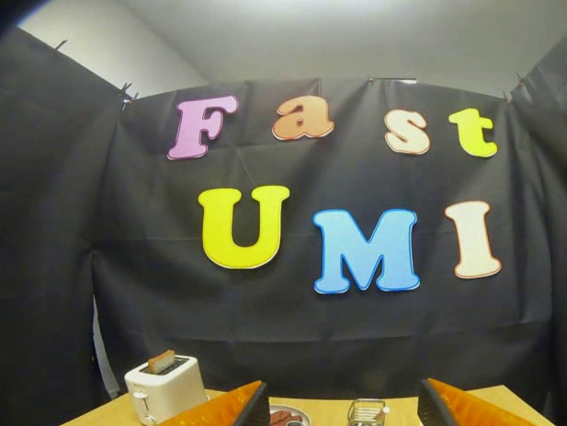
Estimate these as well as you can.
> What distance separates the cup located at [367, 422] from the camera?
About 426 mm.
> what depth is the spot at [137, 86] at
About 1582 mm.
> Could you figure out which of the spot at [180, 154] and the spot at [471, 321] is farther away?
The spot at [180, 154].
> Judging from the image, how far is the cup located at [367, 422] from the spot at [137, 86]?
About 2134 mm.
